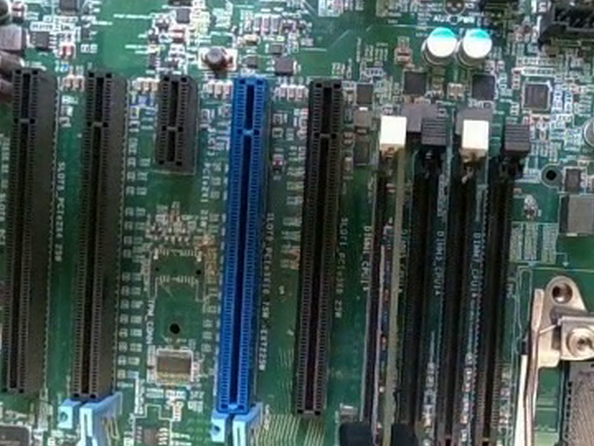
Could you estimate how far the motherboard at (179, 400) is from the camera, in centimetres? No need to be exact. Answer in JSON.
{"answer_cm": 18}
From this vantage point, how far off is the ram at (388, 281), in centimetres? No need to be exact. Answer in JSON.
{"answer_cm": 18}
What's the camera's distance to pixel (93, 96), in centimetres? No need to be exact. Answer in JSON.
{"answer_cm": 18}
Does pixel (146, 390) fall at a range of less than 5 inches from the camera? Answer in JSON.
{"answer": false}
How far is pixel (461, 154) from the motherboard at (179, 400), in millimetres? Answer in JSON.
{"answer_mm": 104}
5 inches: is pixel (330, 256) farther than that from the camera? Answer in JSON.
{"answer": true}
